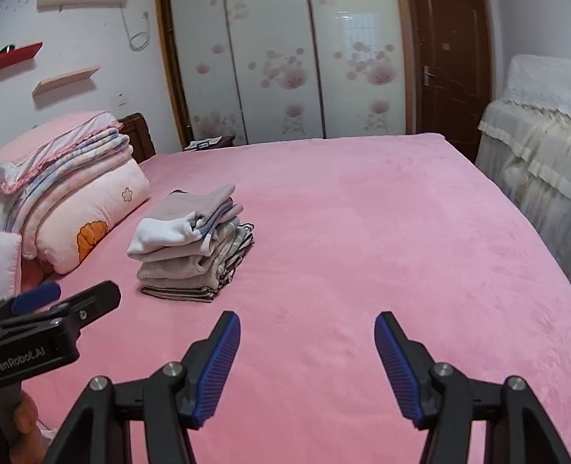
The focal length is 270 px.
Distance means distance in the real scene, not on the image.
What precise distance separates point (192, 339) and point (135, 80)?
2.237m

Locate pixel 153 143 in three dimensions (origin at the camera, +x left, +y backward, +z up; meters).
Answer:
(1.070, -1.899, 0.715)

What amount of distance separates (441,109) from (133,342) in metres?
3.125

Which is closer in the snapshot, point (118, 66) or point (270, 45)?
point (118, 66)

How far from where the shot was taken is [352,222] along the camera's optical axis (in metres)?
0.727

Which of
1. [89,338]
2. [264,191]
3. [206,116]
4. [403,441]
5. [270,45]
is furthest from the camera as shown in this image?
[206,116]

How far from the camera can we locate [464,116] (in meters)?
2.270

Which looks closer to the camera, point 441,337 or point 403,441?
point 403,441

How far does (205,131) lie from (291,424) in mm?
2628

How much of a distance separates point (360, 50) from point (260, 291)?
6.782 feet

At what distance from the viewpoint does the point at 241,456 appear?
0.276 metres

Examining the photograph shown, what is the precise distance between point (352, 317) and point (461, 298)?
0.730ft

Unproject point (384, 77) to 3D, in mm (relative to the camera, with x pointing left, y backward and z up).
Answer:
(-770, -1814, 1268)

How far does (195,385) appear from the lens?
75 millimetres

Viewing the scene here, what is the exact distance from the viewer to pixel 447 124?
94.22 inches

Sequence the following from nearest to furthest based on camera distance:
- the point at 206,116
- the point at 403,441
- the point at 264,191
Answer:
1. the point at 403,441
2. the point at 264,191
3. the point at 206,116

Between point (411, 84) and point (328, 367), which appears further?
point (411, 84)

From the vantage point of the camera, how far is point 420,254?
560 mm

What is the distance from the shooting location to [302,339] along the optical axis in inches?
17.26

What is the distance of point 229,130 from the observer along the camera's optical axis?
239.8 cm

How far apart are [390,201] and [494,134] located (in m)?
1.342

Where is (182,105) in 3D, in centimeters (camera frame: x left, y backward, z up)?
(104.3, -234.7, 126.0)

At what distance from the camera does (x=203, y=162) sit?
61.55 inches
